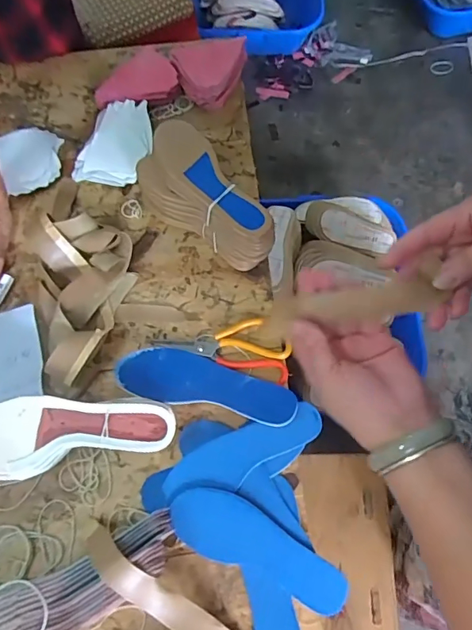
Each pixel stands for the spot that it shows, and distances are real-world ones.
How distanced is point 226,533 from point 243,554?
0.030m

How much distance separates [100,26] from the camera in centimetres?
121.1

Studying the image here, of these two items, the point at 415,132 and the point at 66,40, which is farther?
the point at 415,132

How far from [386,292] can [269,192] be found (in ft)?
4.281

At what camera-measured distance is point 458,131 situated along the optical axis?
1.635m

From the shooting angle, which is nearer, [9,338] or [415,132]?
[9,338]

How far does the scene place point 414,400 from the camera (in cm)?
33.7

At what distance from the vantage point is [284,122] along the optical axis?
67.25 inches

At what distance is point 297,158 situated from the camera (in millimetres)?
1643

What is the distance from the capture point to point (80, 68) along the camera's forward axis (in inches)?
33.70

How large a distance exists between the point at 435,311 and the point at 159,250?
47.1cm

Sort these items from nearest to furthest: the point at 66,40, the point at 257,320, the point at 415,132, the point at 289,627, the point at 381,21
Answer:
the point at 289,627
the point at 257,320
the point at 66,40
the point at 415,132
the point at 381,21

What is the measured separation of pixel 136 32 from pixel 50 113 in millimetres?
564

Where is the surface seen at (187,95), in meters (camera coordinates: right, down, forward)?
(-0.080, -0.381, 0.814)

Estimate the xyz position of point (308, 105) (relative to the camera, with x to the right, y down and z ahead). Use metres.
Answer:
(0.278, -0.790, 1.733)

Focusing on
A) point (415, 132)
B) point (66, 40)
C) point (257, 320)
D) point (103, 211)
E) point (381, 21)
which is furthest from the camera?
point (381, 21)

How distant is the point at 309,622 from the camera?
0.548m

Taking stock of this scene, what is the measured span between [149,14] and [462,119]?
1.141m

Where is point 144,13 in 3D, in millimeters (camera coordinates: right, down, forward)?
(-234, -791, 1241)

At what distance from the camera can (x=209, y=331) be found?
26.42 inches

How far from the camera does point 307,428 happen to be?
0.603 meters

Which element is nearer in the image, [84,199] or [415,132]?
[84,199]

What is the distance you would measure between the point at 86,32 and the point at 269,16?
2.699 feet
